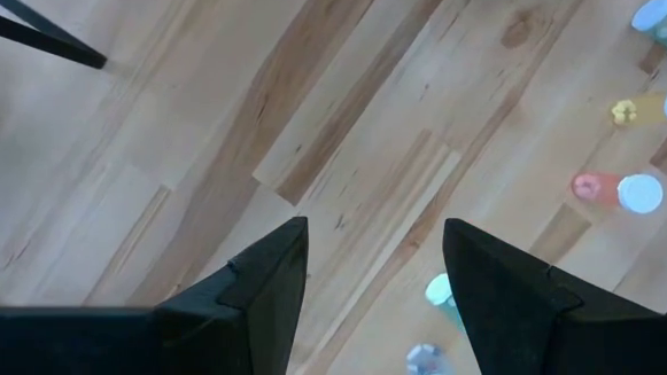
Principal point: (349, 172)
how far is the pink medicine bottle from the camera along each axis (x right, y down, z forward)? give three numbers in inches. -> [7.5, 0.5, 9.8]
